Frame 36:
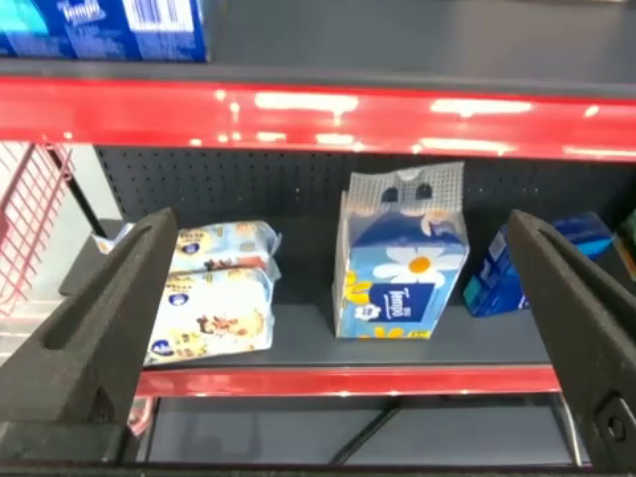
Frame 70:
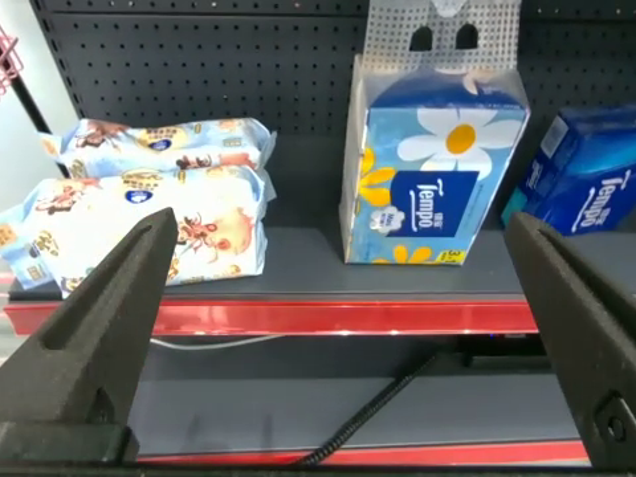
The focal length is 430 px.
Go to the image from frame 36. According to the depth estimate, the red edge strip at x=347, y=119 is 28.0 centimetres from the camera.
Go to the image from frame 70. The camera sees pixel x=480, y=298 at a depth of 47.2 centimetres.
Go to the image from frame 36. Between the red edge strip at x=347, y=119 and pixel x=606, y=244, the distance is 46.7 centimetres.
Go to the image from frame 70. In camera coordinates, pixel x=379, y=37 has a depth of 34.9 centimetres.
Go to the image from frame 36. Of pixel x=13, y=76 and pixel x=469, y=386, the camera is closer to pixel x=13, y=76.
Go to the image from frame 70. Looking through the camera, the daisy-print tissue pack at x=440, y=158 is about 37.9 centimetres away.
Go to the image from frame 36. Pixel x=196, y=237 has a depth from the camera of 60.3 centimetres.
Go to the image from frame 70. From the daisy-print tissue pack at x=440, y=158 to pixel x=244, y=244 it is 19.7 centimetres.
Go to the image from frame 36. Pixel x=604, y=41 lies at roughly 33.5 centimetres from the camera.
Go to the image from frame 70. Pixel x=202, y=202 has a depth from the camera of 39.8 centimetres.
